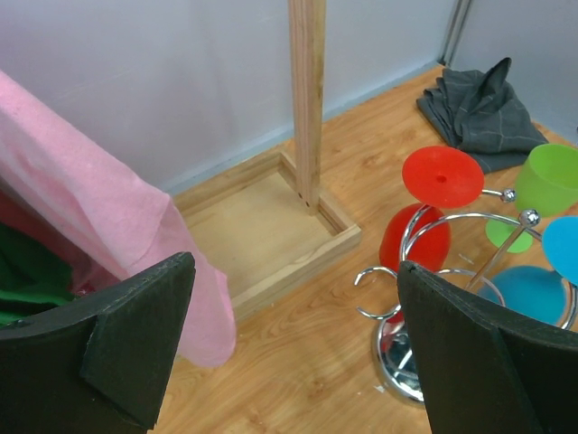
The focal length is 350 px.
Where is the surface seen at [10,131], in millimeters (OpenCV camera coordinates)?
(-134, -42, 164)

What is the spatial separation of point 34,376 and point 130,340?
0.114ft

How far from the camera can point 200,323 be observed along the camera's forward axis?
0.965 feet

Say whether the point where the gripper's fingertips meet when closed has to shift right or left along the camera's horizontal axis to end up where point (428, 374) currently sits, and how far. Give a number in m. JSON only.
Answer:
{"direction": "right", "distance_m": 0.044}

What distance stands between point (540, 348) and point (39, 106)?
7.99 inches

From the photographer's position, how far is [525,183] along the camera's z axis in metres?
0.483

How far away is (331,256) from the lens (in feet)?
1.820

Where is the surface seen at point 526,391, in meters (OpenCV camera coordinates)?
(0.043, 0.032, 0.065)

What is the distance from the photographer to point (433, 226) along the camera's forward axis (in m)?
0.371

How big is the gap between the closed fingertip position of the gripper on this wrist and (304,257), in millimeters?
385

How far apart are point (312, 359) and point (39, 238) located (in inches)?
16.39

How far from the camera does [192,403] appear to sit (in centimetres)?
47.1

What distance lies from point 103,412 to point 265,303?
1.512ft

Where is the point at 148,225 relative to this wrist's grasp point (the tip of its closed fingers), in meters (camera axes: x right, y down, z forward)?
(-0.087, -0.015, 0.062)

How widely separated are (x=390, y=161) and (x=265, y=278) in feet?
1.137

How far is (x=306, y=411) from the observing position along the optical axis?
45.9cm

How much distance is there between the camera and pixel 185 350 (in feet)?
1.049

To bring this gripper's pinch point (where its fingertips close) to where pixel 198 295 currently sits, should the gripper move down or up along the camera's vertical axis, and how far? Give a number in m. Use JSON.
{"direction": "down", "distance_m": 0.042}

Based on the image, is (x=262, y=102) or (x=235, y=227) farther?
(x=262, y=102)

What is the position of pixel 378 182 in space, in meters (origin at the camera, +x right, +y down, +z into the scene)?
(0.161, -0.072, 0.674)

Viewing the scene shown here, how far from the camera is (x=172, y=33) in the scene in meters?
0.508

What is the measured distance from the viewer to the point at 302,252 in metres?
0.587

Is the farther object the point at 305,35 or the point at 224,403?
the point at 224,403

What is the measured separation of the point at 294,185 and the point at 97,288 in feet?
1.202

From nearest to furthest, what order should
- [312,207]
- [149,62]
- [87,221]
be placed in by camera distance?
[87,221] → [149,62] → [312,207]

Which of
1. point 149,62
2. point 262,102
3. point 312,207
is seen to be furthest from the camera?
point 262,102

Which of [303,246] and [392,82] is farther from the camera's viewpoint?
[392,82]
